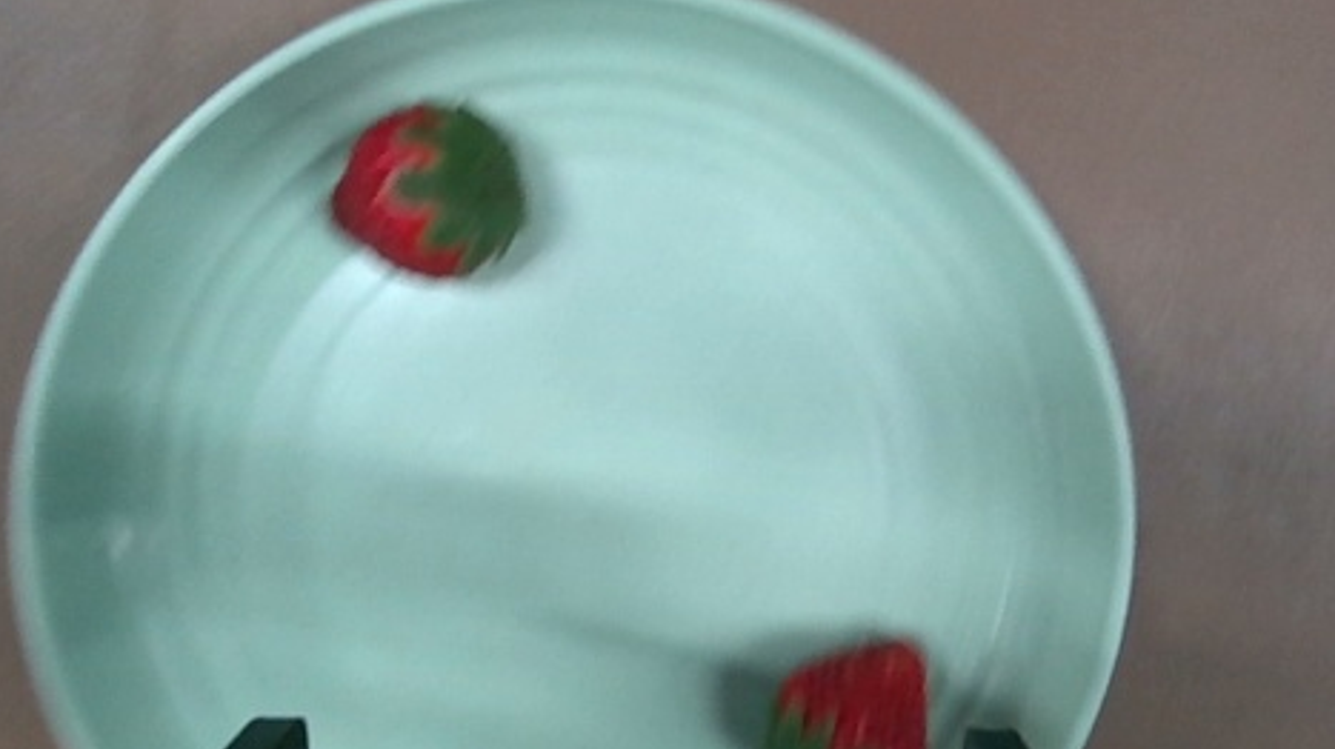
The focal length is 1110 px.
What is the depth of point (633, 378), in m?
0.216
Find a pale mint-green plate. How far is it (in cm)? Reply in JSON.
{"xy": [515, 527], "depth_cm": 21.9}
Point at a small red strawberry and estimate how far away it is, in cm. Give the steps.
Position in the image: (427, 192)
Edge pixels: (362, 140), (509, 238)
Size in pixels = sqrt((509 - 362)**2 + (238 - 140)**2) = 177 px
Actual size ~ 3.0 cm
Depth = focal length * actual size / size in pixels = 1110 * 3.0 / 177 = 18.8 cm
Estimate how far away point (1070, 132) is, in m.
0.215
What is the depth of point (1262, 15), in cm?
21.4
